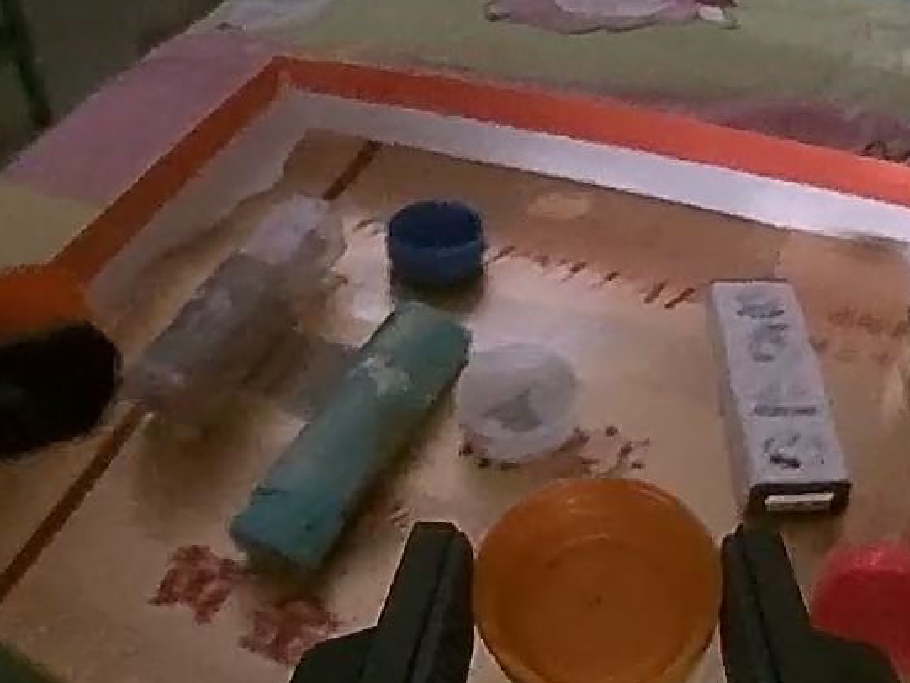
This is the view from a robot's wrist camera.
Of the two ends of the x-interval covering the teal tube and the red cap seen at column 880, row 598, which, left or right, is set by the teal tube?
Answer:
left
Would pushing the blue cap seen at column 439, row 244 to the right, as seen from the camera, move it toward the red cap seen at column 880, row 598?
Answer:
yes
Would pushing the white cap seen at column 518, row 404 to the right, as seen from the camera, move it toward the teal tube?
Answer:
no
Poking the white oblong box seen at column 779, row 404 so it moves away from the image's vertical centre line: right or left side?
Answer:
left
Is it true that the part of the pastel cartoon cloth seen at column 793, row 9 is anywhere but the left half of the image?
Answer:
yes
